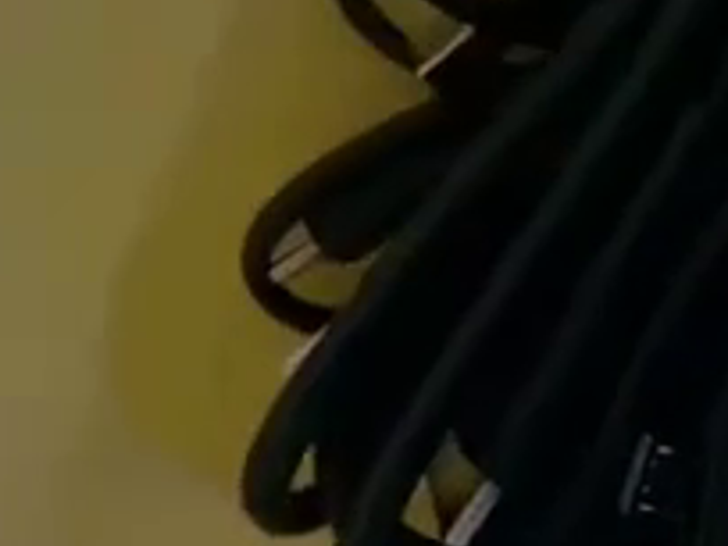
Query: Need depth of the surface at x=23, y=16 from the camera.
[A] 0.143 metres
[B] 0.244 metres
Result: A
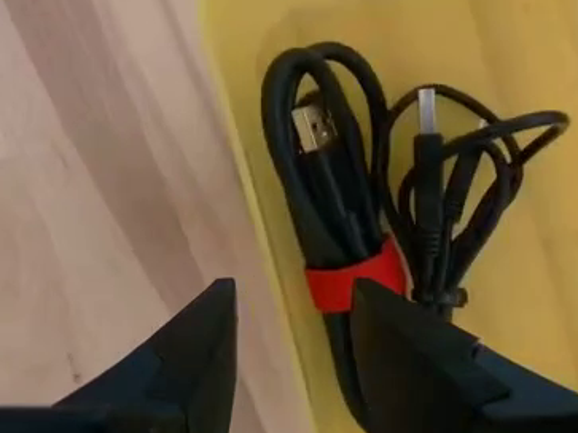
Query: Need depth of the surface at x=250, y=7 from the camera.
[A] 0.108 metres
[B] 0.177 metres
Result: B
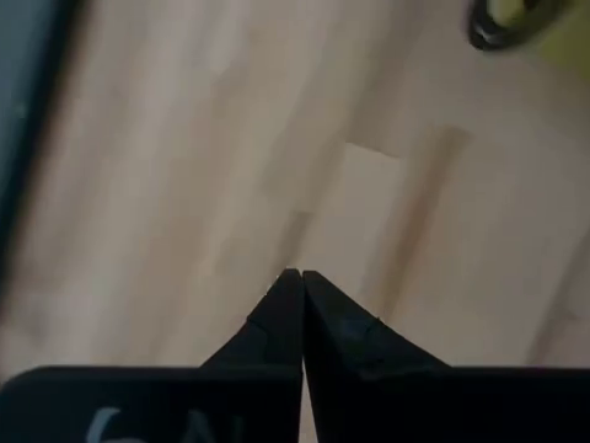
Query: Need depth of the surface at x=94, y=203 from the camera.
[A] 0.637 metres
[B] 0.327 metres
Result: B
